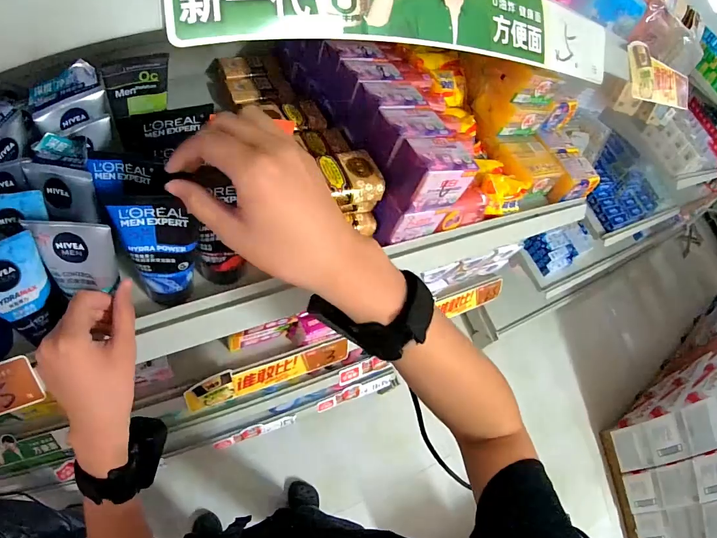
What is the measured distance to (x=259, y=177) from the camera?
0.209 m

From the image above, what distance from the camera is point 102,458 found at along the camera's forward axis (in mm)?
234

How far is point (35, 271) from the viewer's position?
0.757 feet

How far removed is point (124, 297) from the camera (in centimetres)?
26.9

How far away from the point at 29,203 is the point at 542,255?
1.663 m

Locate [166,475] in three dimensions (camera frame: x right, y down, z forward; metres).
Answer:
(-0.618, 0.681, 1.082)

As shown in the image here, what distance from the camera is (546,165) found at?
0.585 m

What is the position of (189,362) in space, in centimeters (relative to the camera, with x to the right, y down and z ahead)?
(-27.3, 15.0, 59.8)

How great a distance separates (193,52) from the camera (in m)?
0.533

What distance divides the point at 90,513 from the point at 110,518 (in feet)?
0.065

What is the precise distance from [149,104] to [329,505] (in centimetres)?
149.7

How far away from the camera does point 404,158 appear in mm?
380

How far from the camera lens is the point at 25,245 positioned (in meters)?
0.211

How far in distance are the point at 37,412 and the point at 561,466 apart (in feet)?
6.212

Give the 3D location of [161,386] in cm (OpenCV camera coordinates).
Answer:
(-30.9, 18.5, 55.9)

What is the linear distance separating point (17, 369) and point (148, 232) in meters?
0.182

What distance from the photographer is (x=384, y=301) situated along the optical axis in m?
0.252
